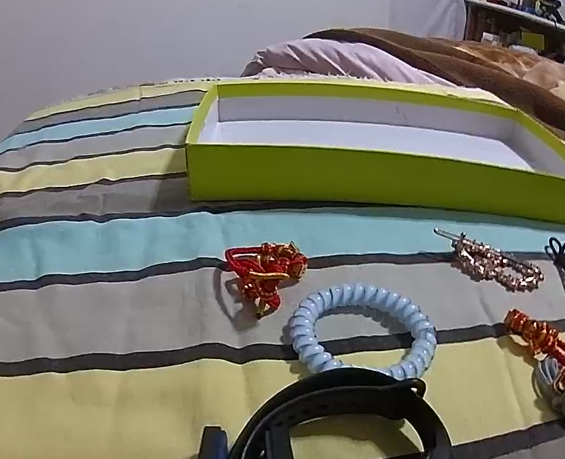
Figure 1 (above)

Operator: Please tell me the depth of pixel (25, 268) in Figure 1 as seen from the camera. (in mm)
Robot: ~192 millimetres
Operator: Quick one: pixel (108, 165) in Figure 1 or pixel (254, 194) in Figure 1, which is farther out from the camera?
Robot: pixel (108, 165) in Figure 1
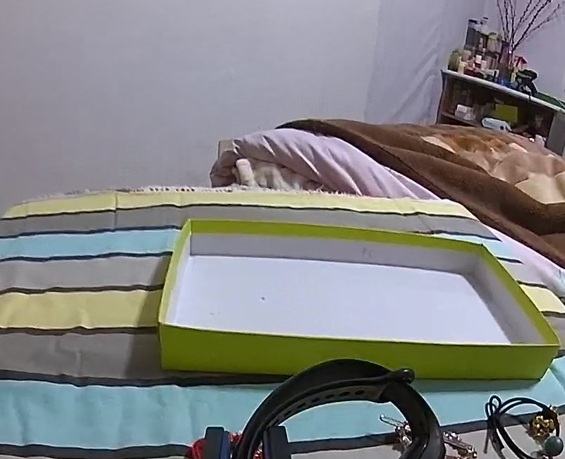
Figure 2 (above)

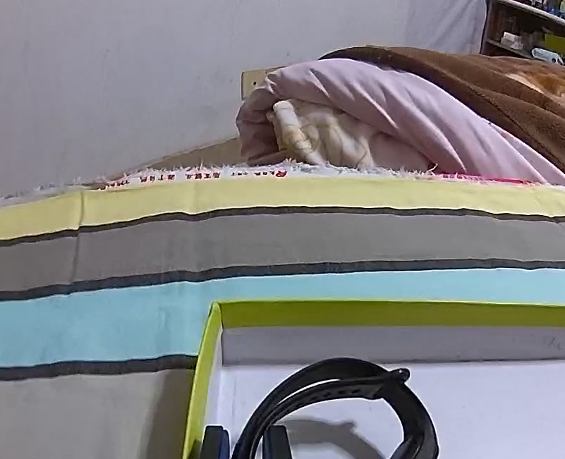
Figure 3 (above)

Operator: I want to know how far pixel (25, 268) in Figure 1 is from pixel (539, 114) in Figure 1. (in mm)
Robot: ~804 millimetres
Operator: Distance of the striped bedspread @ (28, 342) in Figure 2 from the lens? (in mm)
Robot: ~249 millimetres
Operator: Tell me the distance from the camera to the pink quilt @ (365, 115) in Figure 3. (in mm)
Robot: ~523 millimetres
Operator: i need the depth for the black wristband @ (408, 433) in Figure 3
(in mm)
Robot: ~126 millimetres
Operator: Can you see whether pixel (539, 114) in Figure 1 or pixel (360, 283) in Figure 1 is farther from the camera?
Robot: pixel (539, 114) in Figure 1
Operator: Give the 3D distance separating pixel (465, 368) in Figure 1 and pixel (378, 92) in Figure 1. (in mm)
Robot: ~272 millimetres
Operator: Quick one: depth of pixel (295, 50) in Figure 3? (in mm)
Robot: ~1362 millimetres
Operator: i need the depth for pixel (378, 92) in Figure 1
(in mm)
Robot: ~360 millimetres
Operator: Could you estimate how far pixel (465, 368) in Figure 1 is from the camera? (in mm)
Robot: ~149 millimetres
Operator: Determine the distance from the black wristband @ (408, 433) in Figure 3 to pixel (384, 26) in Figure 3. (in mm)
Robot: ~1727 millimetres
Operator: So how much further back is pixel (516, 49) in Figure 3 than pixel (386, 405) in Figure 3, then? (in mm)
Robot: ~1760 millimetres
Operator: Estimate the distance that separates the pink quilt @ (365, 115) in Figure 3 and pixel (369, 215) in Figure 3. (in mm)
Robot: ~297 millimetres
